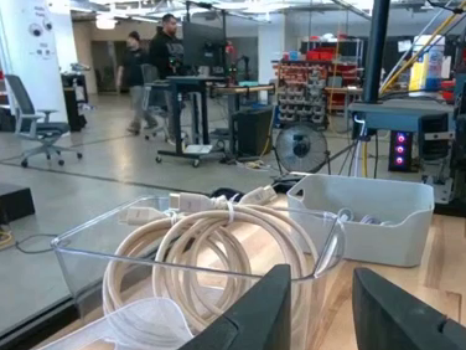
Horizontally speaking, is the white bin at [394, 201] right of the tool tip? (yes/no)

Yes

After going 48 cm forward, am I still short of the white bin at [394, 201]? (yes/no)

No

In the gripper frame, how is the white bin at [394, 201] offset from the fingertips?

12.0 cm to the right, 9.7 cm down and 36.7 cm forward

